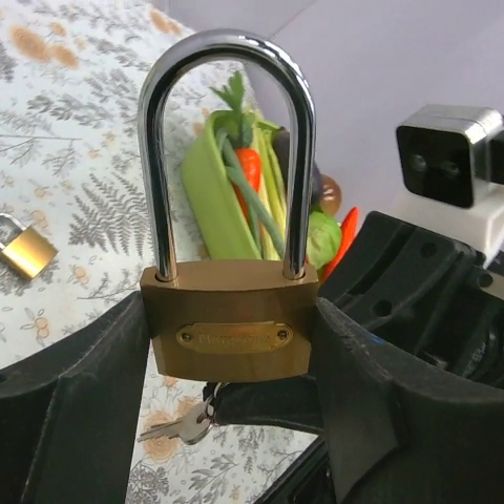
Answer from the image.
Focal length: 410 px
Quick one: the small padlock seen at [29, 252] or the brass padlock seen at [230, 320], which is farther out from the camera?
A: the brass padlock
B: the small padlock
B

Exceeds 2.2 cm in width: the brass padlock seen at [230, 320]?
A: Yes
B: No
A

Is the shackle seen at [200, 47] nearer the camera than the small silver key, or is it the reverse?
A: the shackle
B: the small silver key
A

